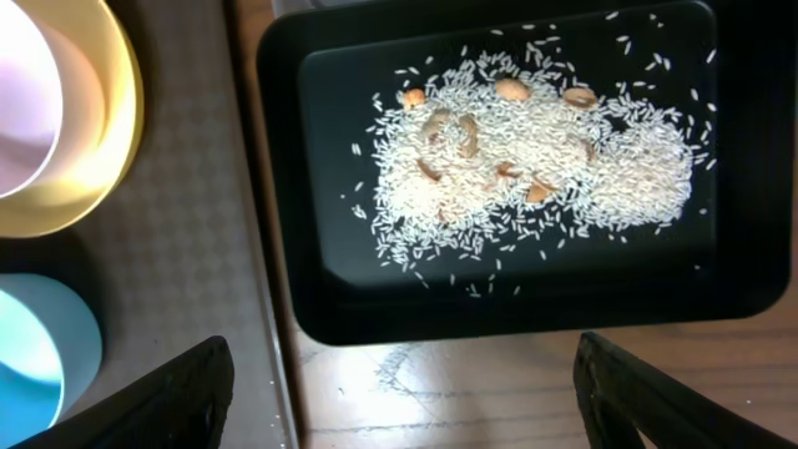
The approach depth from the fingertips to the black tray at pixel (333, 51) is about 197mm.
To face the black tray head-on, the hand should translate 39mm left and 64mm up.
